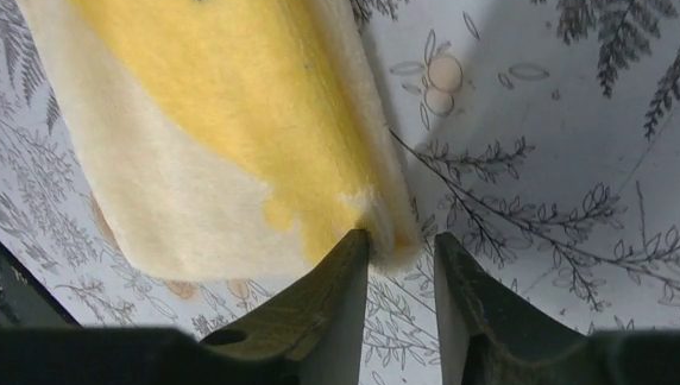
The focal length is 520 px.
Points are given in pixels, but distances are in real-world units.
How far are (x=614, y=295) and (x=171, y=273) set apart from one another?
0.18 metres

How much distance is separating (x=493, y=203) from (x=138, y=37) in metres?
0.13

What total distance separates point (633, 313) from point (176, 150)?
161 mm

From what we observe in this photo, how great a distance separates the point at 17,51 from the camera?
25.8cm

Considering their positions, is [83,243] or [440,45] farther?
[83,243]

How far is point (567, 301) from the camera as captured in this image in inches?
5.26

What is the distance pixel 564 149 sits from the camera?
4.70 inches

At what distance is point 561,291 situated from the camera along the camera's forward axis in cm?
13.4

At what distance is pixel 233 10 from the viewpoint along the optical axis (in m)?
0.15

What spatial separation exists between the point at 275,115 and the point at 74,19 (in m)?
0.10

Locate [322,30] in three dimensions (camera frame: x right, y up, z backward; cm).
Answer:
(-0.4, 4.5, -14.3)

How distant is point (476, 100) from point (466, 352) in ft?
0.24

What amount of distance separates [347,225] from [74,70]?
0.13 m

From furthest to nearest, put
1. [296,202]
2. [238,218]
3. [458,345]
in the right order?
[238,218], [296,202], [458,345]

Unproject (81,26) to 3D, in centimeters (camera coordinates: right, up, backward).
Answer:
(-9.5, 6.2, -20.2)

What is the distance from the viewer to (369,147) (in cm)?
14.9

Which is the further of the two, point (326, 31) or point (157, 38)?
point (157, 38)

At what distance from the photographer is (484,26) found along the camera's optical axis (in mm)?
120

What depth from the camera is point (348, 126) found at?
0.15 meters

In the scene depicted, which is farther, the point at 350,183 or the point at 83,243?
the point at 83,243

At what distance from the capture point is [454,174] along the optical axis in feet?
0.46

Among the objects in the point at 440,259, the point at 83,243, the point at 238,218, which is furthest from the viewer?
the point at 83,243

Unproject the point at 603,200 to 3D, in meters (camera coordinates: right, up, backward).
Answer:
(0.064, -0.002, -0.118)
